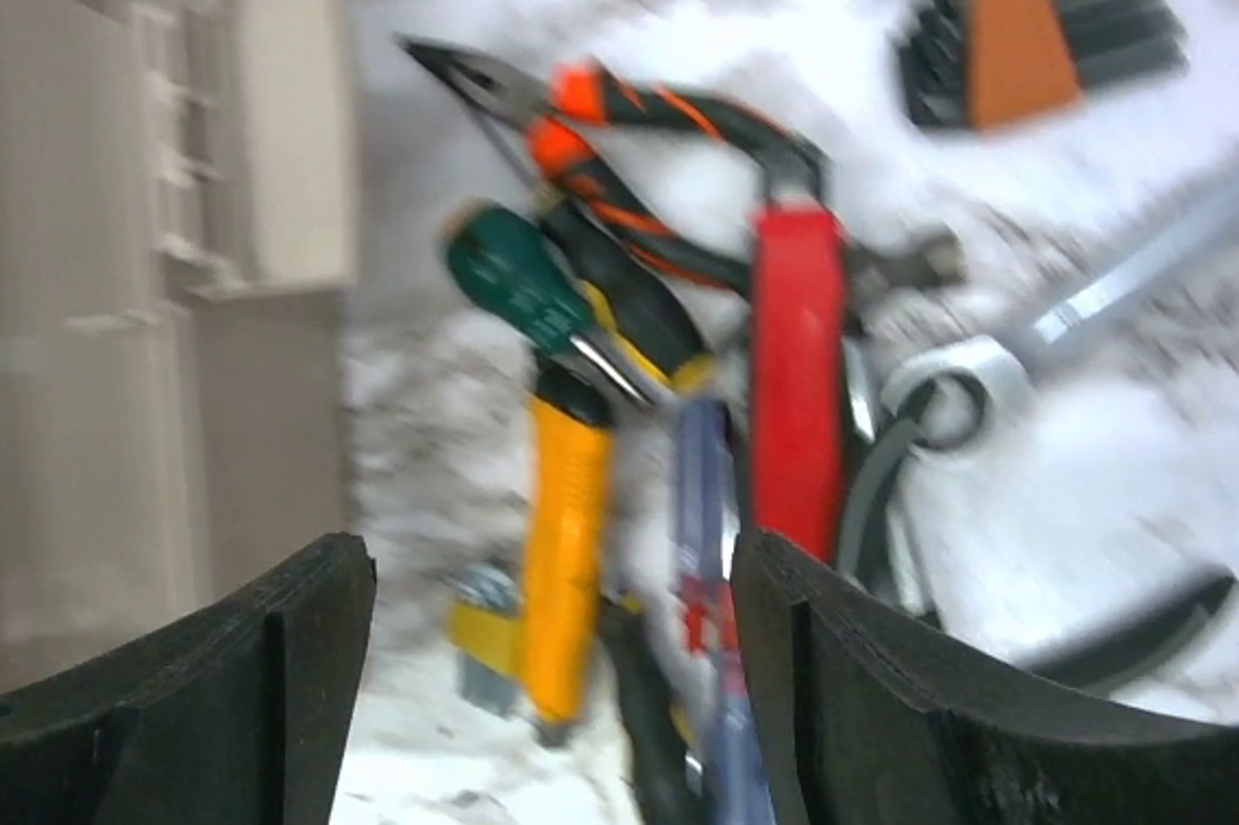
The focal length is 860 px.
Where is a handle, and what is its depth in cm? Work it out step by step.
Location: (571, 416)
Endpoints: (555, 724), (574, 374)
Span in the image = √((574 - 555)² + (724 - 374)²) = 351 px
Physical span ≈ 12.7 cm
Distance from the camera = focal length × physical span / span in the image = 860 × 12.7 / 351 = 31.1 cm
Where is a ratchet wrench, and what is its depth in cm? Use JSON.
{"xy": [998, 366], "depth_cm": 26.6}
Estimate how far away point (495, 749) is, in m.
0.338
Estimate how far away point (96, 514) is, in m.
0.376
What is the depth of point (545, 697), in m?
0.306
